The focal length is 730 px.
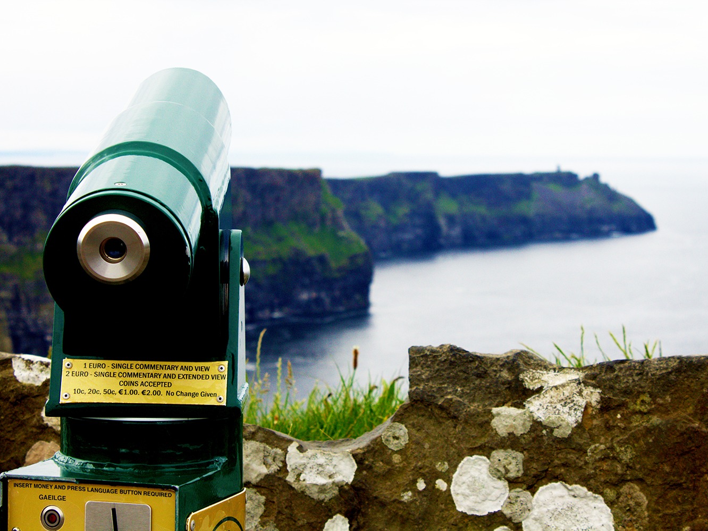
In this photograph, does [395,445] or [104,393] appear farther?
[395,445]

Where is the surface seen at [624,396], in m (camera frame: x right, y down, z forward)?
(1.04, 0.50, 2.83)

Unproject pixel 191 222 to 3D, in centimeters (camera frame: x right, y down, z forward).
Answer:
(-44, -12, 198)

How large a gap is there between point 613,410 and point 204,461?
160 cm

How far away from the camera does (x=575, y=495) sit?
284 centimetres

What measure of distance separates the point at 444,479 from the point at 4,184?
84011 millimetres

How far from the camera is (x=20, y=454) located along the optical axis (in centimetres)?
326

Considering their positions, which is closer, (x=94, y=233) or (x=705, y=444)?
(x=94, y=233)

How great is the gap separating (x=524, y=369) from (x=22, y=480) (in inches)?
72.4

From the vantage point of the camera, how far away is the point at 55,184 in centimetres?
7897

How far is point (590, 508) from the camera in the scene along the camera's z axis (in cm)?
283

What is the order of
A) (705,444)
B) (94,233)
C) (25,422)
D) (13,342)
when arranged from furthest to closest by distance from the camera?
(13,342) > (25,422) > (705,444) > (94,233)

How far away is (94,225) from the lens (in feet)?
5.57

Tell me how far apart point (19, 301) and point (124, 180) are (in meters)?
85.1

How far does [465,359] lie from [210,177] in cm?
132

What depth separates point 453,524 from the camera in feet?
9.55

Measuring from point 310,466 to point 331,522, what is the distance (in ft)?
0.79

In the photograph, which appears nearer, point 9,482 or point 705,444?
point 9,482

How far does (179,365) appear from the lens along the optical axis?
2.13 m

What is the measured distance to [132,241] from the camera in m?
1.73

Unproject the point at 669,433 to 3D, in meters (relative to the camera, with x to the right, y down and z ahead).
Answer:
(1.19, 0.64, 2.77)

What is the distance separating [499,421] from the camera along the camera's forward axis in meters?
2.91

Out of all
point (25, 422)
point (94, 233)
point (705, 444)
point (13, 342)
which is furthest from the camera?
point (13, 342)
